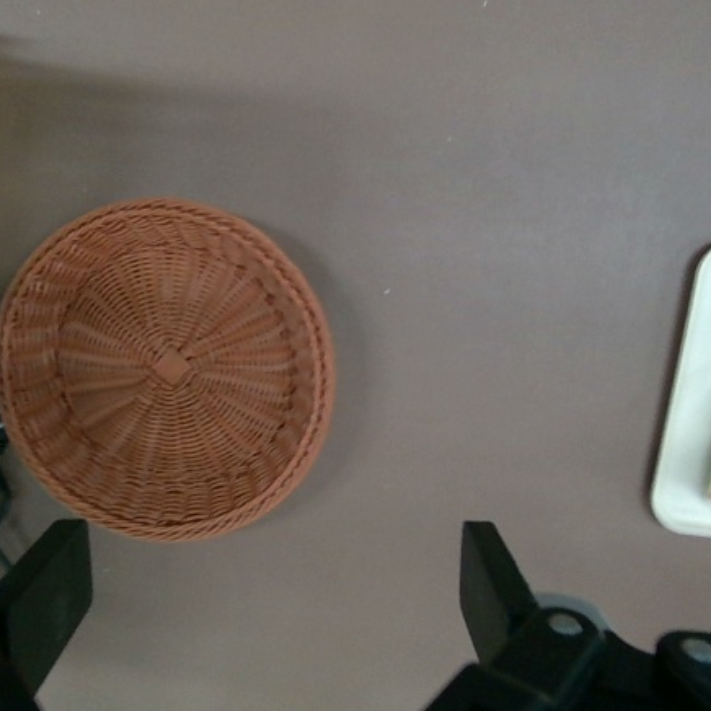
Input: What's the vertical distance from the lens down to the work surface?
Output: 56.6 cm.
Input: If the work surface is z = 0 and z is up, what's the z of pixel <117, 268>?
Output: 1.5 cm.
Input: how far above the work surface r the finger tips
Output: 41.2 cm.
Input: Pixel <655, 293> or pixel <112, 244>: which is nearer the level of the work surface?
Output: Pixel <655, 293>.
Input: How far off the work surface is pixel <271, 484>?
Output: 5.4 cm.
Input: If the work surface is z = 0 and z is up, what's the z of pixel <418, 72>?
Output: 0.0 cm.
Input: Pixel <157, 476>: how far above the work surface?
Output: 1.7 cm.
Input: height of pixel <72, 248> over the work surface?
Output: 4.8 cm.
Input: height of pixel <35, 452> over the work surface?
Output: 5.3 cm.
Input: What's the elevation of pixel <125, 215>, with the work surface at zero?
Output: 5.7 cm.
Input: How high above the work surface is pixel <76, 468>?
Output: 3.7 cm.
